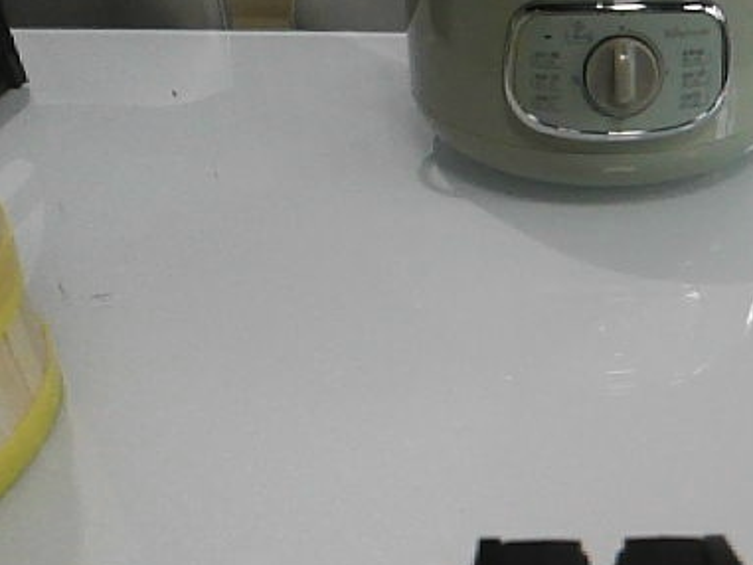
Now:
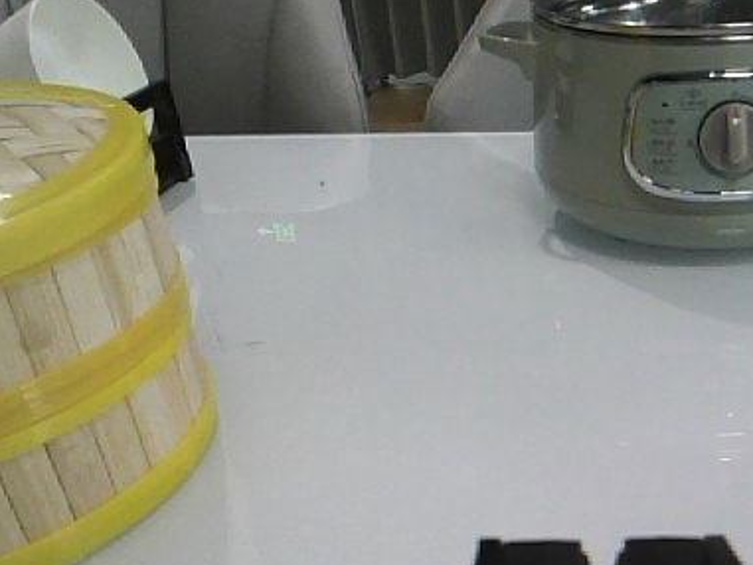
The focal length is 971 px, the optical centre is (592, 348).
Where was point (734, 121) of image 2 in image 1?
[621, 58]
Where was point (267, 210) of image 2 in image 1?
[113, 126]
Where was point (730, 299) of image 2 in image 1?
[617, 244]
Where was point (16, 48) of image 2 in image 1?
out of view
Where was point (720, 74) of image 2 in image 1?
[607, 5]
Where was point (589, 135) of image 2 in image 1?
[469, 63]
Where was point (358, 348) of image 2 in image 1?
[219, 302]
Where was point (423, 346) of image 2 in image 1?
[292, 300]
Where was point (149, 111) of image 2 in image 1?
out of view
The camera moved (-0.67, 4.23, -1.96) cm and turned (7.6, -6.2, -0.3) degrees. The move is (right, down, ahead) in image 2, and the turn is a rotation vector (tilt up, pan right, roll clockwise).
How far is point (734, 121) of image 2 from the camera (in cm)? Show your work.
Same point in image 1: (621, 58)
Lens distortion: small
With the camera's turn undone = (621, 58) rotated by (-7.6, 6.2, 0.3) degrees = (726, 192)
Disparity in y = 192 - 121 = 71 px
Pixels from centre = 192 - 348 = -156 px
Depth = (focal length * move down - pixels from centre * move ahead) / disparity = (971 * 4.23 - (-156) * (-1.96)) / 71 = (4107.33 - 305.76) / 71 = 3801.57 / 71 = 53.5 cm
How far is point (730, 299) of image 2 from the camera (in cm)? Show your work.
Same point in image 1: (617, 244)
Lens distortion: small
With the camera's turn undone = (617, 244) rotated by (-7.6, 6.2, 0.3) degrees = (723, 373)
Disparity in y = 373 - 299 = 74 px
Pixels from centre = 373 - 348 = 25 px
Depth = (focal length * move down - pixels from centre * move ahead) / disparity = (971 * 4.23 - 25 * (-1.96)) / 74 = (4107.33 - (-49)) / 74 = 4156.33 / 74 = 56.2 cm
